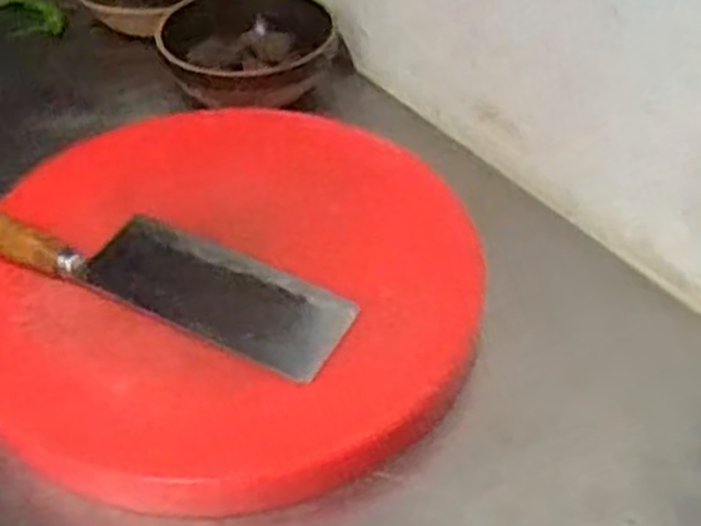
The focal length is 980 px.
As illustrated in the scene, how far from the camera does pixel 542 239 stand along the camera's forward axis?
85.4 centimetres

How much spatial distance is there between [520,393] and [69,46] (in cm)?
67.4

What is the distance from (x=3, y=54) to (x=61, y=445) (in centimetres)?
55.0

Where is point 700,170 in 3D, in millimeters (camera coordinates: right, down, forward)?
(253, -67, 721)

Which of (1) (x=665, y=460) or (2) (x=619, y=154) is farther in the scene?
(2) (x=619, y=154)

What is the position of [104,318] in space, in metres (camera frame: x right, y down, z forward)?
(-0.179, 0.041, 0.706)

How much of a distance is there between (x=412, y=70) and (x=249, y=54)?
0.177 metres

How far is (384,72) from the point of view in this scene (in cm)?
102.7

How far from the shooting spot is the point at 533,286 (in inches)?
31.53

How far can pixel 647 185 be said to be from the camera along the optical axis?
77.1cm

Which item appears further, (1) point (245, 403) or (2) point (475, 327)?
(2) point (475, 327)

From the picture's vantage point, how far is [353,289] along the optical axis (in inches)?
29.22

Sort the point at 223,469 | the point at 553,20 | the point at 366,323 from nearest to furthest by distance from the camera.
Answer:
the point at 223,469 < the point at 366,323 < the point at 553,20

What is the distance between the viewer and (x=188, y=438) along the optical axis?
654mm

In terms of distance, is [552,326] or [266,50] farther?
[266,50]

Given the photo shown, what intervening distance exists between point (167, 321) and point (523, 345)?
0.881ft

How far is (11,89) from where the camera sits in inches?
39.88

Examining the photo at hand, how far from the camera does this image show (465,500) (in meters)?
0.659

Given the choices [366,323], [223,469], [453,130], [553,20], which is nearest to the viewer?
[223,469]

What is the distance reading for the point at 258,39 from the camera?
1.011 meters

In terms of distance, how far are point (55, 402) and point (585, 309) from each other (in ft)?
1.343

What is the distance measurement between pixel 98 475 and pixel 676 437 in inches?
15.94

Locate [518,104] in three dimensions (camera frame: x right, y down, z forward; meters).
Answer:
(0.147, -0.138, 0.861)
